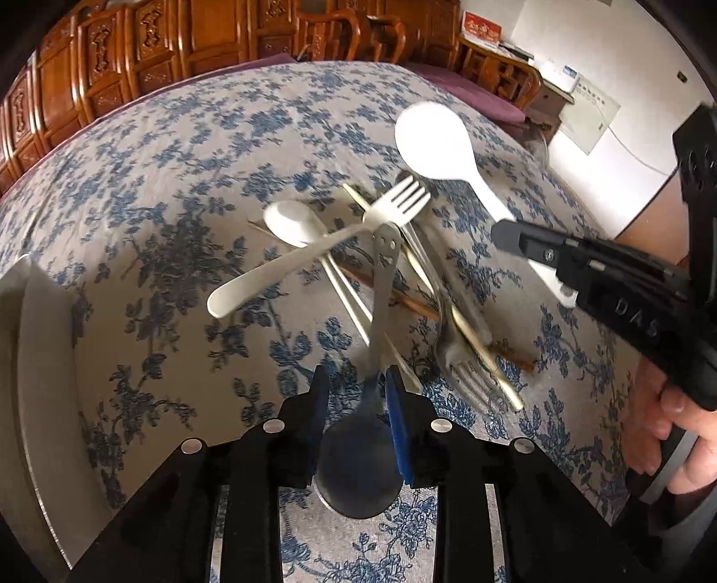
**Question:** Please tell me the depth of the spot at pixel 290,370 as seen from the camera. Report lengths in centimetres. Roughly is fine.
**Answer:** 13

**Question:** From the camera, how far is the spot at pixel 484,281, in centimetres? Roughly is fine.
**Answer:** 17

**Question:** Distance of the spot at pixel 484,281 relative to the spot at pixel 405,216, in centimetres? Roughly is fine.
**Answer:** 7

